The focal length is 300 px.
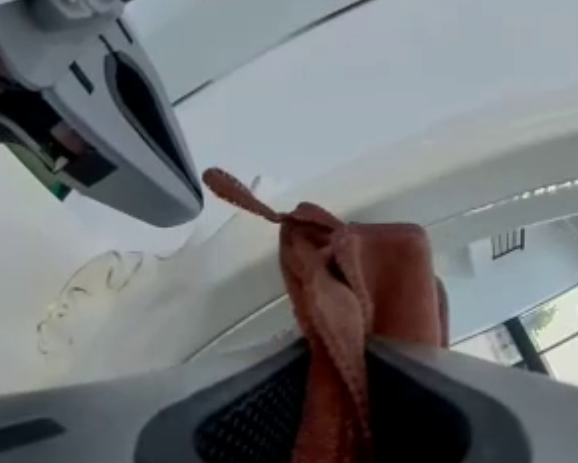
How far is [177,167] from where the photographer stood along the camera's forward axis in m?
0.160

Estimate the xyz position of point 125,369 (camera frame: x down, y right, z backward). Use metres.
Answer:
(0.091, -0.108, -0.185)

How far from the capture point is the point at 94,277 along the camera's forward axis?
272 millimetres

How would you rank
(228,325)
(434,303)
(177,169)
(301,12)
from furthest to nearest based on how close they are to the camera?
(301,12) → (228,325) → (177,169) → (434,303)

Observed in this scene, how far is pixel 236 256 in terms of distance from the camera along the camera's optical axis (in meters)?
0.171

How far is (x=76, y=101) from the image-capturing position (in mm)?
89

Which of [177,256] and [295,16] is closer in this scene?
[177,256]

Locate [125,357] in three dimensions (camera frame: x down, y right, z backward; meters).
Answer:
(0.083, -0.107, -0.186)

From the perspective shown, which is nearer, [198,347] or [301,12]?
[198,347]

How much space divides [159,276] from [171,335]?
0.045 m

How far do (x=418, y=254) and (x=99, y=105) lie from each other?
139mm

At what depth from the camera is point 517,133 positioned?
0.112 metres

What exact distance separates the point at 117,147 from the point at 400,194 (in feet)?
0.414

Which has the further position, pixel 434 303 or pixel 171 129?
pixel 171 129

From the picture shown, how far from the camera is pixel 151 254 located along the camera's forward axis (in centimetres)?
23.8

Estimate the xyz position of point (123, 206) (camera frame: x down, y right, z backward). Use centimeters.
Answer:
(-1.0, -7.7, -13.5)

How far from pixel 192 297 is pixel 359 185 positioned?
11.3 cm

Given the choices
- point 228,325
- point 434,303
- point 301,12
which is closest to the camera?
point 434,303

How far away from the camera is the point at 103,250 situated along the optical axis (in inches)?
11.94

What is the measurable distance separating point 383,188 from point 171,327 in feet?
0.480

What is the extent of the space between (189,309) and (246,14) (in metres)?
0.916

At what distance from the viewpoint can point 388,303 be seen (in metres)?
0.115

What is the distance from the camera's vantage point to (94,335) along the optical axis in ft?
0.692
